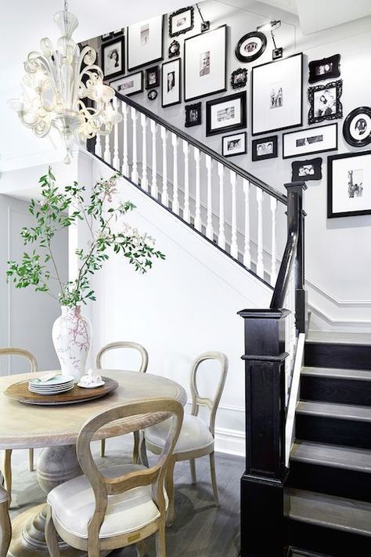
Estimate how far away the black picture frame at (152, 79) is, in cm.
497.3
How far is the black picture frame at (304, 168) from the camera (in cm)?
389.3
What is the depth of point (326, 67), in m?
3.855
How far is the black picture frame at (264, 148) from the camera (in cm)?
414.5
